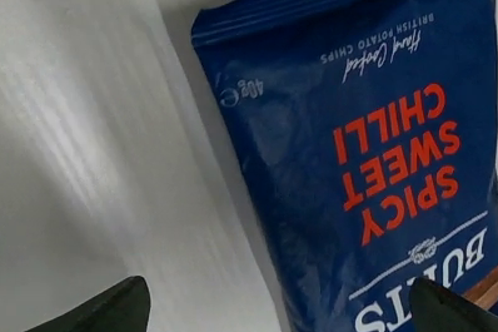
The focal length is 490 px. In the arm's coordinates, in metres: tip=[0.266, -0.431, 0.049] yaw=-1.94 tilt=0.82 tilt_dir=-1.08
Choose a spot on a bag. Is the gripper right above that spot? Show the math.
Bag: pixel (374, 176)
Where the gripper would land: (225, 260)
Error right in the image ≈ 0.051 m
Error up in the image ≈ 0.029 m
Image right, in the arm's axes = (cos(yaw), sin(yaw)) = (cos(-1.94), sin(-1.94)) = (-0.361, -0.933)
Image up, in the arm's axes = (-sin(yaw), cos(yaw)) = (0.933, -0.361)
Move = error right * image right + error up * image up = 0.051 * (-0.361, -0.933) + 0.029 * (0.933, -0.361) = (0.009, -0.058) m
New position = tip + move = (0.266, -0.431) + (0.009, -0.058) = (0.275, -0.489) m
Length of the move = sqrt(0.009^2 + (-0.058)^2) = 0.059 m
Lined up (within 0.02 m)? 0.059 >= 0.02, so no
